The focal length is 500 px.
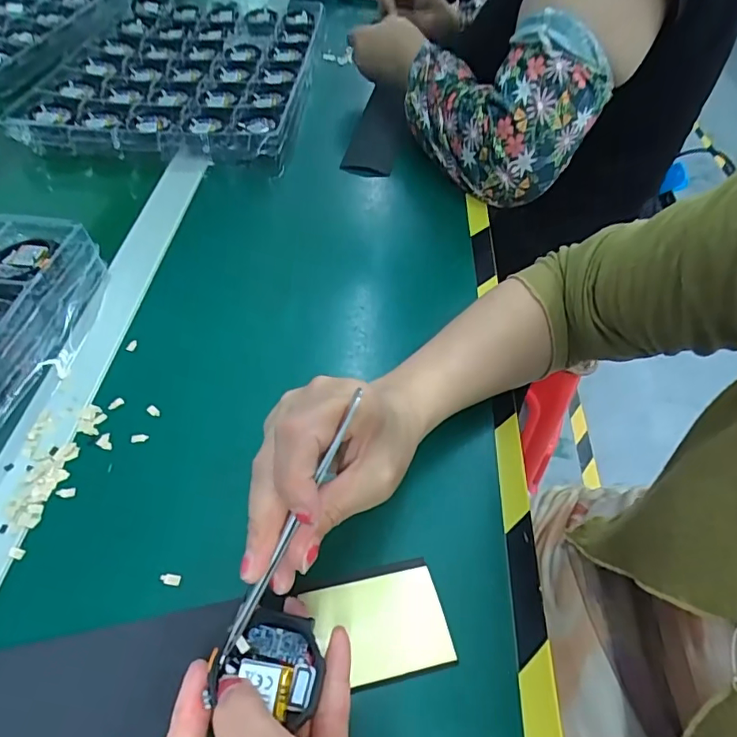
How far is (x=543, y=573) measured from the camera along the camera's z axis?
0.413 m

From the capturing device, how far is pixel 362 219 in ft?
1.857

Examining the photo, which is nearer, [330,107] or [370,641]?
[370,641]

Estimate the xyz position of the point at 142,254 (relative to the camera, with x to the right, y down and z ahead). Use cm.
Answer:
(-19.8, -9.9, 43.3)

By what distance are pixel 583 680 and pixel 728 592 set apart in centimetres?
17.0

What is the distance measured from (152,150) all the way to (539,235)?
17.74 inches

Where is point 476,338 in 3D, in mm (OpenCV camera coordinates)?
(71, -19, 333)

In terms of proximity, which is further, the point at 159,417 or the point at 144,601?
the point at 159,417

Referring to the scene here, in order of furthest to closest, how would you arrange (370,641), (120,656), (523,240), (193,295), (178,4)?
1. (178,4)
2. (523,240)
3. (193,295)
4. (370,641)
5. (120,656)

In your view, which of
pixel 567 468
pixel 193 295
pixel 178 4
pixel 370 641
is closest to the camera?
pixel 370 641

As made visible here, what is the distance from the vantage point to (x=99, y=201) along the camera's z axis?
0.576 metres

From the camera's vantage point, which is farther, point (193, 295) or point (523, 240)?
point (523, 240)

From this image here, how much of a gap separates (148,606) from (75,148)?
48.5 cm

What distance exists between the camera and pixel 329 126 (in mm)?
624

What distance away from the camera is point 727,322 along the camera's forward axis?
26.5 cm

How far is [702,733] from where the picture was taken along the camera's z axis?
225mm

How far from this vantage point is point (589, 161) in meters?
0.537

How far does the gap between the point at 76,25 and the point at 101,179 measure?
1.037ft

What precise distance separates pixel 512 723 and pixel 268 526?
164mm

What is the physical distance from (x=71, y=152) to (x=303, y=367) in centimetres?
38.0

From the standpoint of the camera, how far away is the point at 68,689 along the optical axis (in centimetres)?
23.6

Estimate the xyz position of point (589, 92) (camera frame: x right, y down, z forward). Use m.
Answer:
(0.196, -0.245, 0.464)

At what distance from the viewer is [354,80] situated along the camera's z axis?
64.3 cm
